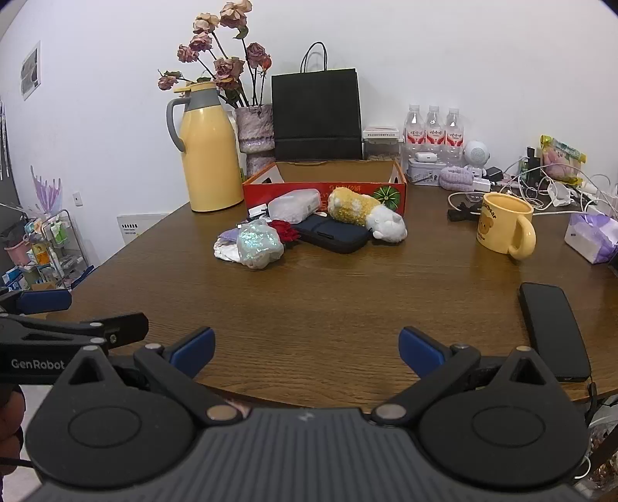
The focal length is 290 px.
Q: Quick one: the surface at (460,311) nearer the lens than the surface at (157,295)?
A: yep
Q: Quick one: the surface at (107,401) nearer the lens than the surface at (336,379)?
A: yep
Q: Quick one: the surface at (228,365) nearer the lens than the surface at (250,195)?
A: yep
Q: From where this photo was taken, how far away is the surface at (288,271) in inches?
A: approximately 16 in
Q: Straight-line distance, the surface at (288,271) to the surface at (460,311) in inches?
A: approximately 9 in
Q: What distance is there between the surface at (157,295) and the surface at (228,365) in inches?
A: approximately 7 in
